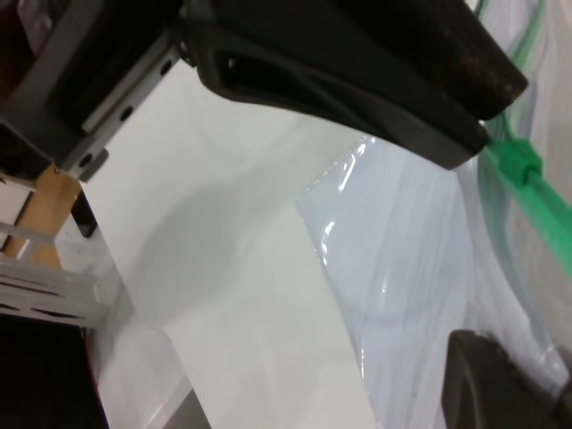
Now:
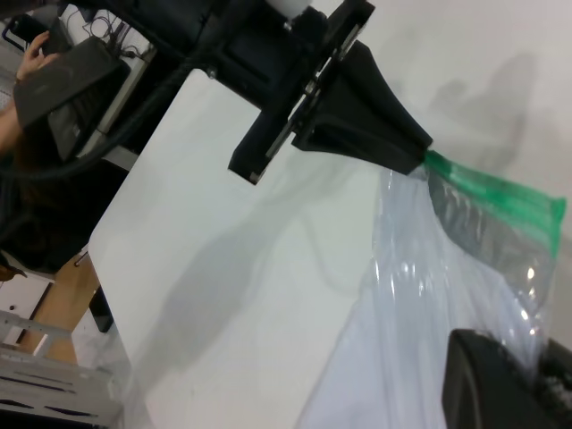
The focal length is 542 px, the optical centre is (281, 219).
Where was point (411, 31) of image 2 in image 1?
out of view
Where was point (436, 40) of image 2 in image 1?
out of view
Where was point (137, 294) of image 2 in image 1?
[119, 194]
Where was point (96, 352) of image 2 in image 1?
[80, 257]
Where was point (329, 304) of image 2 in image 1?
[321, 201]
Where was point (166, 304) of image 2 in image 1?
[150, 204]
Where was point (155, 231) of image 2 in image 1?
[136, 129]
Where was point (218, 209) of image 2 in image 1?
[203, 104]
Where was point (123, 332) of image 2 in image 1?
[106, 232]
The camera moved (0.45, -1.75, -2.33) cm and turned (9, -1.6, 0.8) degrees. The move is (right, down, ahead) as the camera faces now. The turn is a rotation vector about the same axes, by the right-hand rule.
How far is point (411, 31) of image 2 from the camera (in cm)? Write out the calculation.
Match in image 1: out of view, so can't triangulate
Estimated depth: about 48.8 cm
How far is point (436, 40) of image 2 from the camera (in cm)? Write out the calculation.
Match in image 1: out of view, so can't triangulate
Estimated depth: about 46.0 cm
